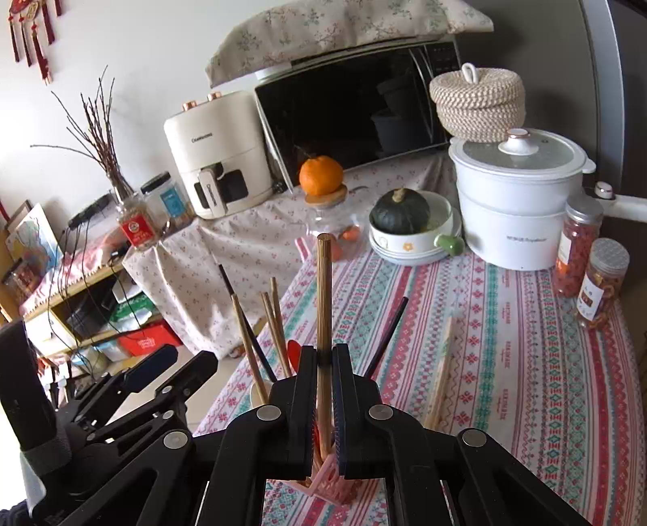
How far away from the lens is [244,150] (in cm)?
66.4

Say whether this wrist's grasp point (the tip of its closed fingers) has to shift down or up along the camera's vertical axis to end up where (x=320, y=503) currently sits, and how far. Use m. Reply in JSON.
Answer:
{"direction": "down", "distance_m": 0.222}

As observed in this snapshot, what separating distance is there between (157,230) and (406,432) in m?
0.847

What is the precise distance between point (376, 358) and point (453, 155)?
1.101 feet

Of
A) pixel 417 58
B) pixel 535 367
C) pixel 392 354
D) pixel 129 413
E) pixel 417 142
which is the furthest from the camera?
pixel 417 142

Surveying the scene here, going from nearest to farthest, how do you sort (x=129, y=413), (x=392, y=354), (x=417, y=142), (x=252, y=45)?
(x=129, y=413)
(x=392, y=354)
(x=252, y=45)
(x=417, y=142)

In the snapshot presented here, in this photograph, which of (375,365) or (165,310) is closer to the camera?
(375,365)

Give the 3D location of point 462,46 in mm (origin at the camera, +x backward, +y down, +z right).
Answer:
(-514, -559, 344)

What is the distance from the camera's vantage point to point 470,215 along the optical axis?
443 mm

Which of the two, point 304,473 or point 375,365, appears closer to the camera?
point 304,473

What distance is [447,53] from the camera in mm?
492

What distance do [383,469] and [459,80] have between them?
1.848 feet

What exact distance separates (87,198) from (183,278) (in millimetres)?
604

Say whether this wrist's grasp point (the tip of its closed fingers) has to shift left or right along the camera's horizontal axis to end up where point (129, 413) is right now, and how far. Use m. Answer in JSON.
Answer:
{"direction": "left", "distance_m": 0.120}

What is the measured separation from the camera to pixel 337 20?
1.397 feet

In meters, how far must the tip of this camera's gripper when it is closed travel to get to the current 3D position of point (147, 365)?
0.166

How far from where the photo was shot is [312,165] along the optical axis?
1.710 feet

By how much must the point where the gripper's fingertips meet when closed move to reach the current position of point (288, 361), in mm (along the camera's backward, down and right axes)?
(-120, 42, -33)

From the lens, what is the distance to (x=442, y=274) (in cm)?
48.1

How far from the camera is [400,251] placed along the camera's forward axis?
19.45 inches

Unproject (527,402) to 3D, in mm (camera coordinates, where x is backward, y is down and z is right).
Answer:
(-265, 157, 243)

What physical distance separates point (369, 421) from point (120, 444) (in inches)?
5.52

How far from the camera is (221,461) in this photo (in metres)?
0.055

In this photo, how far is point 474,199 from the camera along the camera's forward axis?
0.404m

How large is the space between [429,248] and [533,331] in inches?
8.76

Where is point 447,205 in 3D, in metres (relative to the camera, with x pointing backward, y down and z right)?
(-0.503, -0.121, 0.227)

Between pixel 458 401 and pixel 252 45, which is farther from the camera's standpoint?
pixel 252 45
